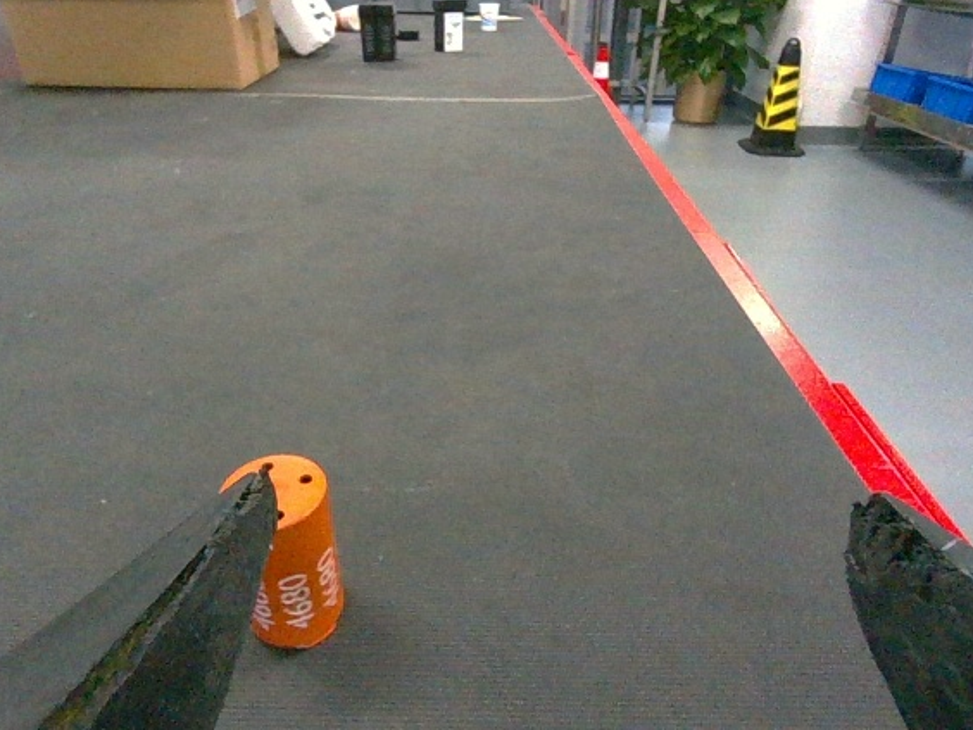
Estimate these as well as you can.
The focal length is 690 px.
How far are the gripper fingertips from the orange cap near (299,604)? 0.234 meters
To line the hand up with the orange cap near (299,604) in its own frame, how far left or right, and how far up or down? 0.087 meters to the left; 0.181 meters down
